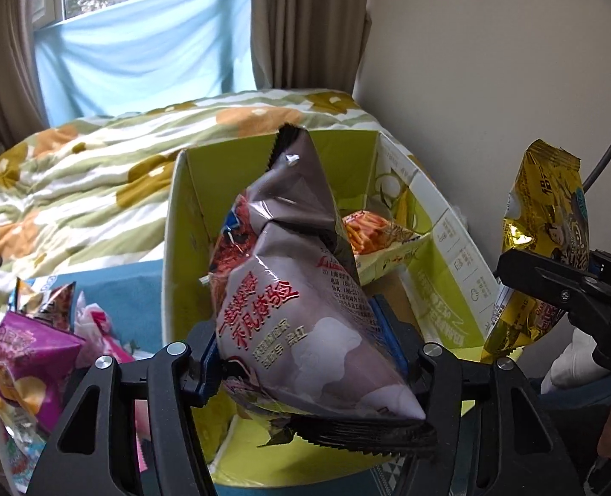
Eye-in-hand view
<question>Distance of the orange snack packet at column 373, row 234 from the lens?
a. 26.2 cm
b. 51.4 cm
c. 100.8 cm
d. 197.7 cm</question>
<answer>a</answer>
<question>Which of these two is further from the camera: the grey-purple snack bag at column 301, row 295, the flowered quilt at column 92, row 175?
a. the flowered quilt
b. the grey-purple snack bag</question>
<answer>a</answer>
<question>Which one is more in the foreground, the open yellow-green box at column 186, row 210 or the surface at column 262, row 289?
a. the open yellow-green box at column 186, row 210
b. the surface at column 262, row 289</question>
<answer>b</answer>
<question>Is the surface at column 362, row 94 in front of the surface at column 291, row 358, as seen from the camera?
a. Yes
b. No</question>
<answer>b</answer>
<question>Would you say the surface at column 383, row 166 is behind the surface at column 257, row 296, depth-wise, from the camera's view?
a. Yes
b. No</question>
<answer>a</answer>
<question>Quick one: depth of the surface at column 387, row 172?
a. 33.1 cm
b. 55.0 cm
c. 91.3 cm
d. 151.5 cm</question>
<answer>a</answer>
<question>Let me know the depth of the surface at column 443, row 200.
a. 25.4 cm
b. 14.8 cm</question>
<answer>a</answer>
